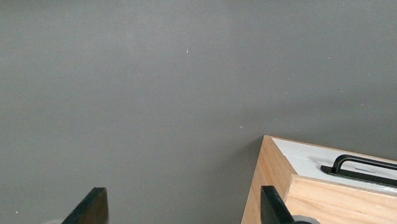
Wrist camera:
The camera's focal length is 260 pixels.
- the handle at x=376, y=162 forward distance from tips along the gripper's axis: 26.0 cm
- the handle at x=376, y=162 sideways correction: right: 29.7 cm
